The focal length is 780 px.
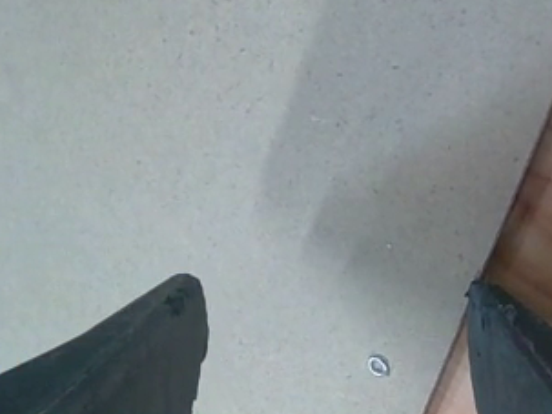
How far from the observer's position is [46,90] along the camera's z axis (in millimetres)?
210

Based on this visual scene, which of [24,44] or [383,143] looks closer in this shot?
[383,143]

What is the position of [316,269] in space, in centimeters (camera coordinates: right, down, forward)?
(0.9, 1.3, 16.9)

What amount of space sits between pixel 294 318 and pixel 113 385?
8.3 centimetres

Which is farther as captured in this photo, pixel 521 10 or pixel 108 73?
pixel 108 73

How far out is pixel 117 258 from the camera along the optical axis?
0.716ft

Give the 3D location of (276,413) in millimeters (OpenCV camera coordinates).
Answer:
(1, 52, 198)

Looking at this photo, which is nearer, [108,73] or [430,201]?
[430,201]

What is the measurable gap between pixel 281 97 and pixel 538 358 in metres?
0.079

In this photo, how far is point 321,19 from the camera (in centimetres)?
14.3

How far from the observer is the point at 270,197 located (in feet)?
0.557

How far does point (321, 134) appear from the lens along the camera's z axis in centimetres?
15.3

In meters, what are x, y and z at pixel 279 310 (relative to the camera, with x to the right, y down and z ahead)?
(0.002, 0.024, 0.182)

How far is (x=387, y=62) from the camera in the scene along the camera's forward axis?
137mm

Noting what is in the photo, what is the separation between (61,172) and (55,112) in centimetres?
1.8

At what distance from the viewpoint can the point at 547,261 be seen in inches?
5.23

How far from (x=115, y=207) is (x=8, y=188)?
0.052 m

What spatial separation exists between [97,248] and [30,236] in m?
0.033

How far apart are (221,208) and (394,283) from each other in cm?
4.7

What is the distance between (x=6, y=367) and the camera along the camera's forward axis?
0.297 meters

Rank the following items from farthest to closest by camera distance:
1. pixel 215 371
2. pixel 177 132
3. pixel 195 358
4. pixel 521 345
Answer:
pixel 215 371
pixel 177 132
pixel 195 358
pixel 521 345

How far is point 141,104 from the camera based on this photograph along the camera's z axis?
0.612ft

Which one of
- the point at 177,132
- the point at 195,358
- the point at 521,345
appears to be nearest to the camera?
the point at 521,345
